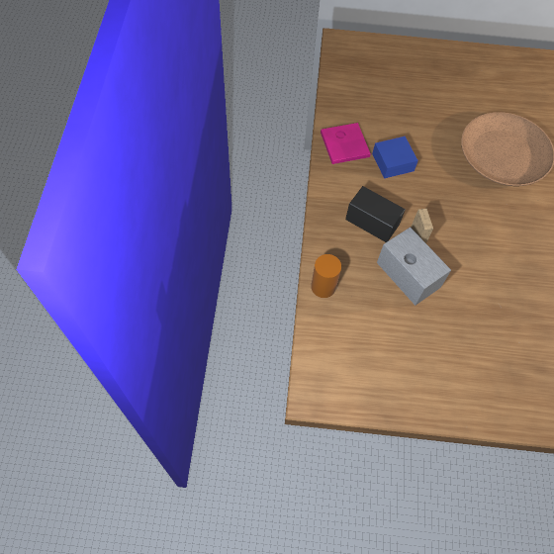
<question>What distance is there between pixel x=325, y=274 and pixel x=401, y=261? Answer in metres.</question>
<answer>0.11</answer>
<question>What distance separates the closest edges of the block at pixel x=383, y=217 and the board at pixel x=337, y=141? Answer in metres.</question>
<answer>0.08</answer>
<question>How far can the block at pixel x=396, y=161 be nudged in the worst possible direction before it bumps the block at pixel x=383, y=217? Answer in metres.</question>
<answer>0.06</answer>
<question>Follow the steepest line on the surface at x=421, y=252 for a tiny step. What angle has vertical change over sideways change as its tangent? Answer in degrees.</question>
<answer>0</answer>
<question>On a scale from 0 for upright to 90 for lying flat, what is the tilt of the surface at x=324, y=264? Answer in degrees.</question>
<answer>90</answer>
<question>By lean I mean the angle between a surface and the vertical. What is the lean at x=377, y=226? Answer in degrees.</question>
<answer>1</answer>
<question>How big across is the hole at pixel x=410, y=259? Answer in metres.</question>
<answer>0.02</answer>
